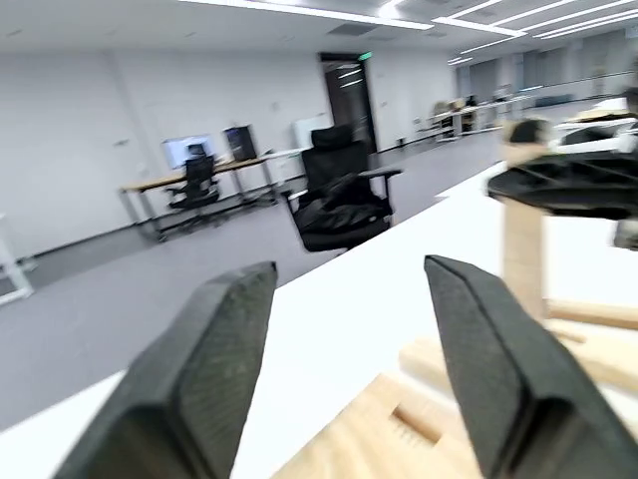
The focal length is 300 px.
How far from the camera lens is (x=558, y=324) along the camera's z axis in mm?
306

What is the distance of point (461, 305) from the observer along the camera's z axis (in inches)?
2.91

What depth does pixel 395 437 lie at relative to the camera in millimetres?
225

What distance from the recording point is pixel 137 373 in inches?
2.10

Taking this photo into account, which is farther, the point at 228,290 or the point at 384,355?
the point at 384,355

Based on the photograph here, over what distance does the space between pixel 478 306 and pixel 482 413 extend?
0.077 feet

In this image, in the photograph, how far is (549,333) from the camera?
0.06 metres

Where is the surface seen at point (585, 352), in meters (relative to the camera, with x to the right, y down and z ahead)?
(0.226, 0.085, 0.266)

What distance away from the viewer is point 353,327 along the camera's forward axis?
0.40 m

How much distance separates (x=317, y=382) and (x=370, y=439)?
4.04 inches

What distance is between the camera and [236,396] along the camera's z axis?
0.221 feet

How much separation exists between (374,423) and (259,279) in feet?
0.68

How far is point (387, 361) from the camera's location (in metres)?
0.33

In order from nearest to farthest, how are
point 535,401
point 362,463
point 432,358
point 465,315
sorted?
1. point 535,401
2. point 465,315
3. point 362,463
4. point 432,358

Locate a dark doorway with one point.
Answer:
(351,100)

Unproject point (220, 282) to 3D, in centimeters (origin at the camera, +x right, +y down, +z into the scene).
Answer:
(-2.7, 0.6, 7.4)

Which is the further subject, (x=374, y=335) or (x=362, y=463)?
(x=374, y=335)

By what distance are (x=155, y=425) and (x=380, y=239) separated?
65.8 cm

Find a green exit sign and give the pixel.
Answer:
[366, 56]
